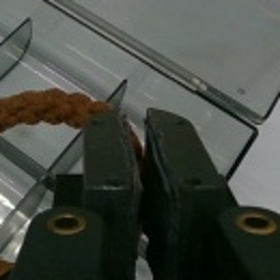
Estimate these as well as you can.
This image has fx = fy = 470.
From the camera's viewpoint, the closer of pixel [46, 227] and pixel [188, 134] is pixel [46, 227].
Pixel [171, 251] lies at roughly 3.0 in from the camera.
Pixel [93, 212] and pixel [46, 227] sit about 0.3 in from each other.
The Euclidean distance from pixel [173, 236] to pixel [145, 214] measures 0.6 in.
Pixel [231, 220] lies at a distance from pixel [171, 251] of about 0.4 in.
